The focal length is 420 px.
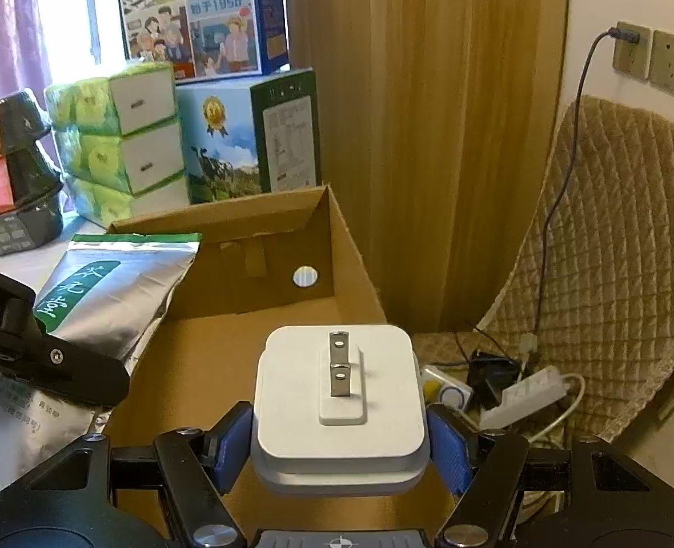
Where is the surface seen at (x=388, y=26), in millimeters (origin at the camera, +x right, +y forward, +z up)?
(81, 602, 398)

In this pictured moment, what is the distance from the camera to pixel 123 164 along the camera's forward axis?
1.595 ft

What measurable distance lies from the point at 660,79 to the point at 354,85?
0.483 metres

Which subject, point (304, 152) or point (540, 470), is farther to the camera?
point (304, 152)

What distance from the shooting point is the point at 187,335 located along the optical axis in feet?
1.379

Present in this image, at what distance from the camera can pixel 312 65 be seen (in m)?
0.623

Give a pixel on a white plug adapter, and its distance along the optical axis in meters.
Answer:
[338,411], 0.118 meters

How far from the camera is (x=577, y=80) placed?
640mm

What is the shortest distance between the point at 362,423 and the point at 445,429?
0.93 inches

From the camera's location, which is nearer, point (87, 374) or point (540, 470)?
point (540, 470)

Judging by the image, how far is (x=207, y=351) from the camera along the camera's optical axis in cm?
40.3

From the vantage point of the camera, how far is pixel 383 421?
0.384 feet

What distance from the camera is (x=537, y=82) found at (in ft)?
2.240

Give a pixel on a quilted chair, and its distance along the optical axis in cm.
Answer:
(626,269), 50.9 cm

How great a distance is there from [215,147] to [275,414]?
1.662ft

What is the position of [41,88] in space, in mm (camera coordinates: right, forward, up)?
(-1068, 1182, 704)

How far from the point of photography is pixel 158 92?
1.590 feet

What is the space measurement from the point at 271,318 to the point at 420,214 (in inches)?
18.37

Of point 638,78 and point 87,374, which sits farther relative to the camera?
point 638,78
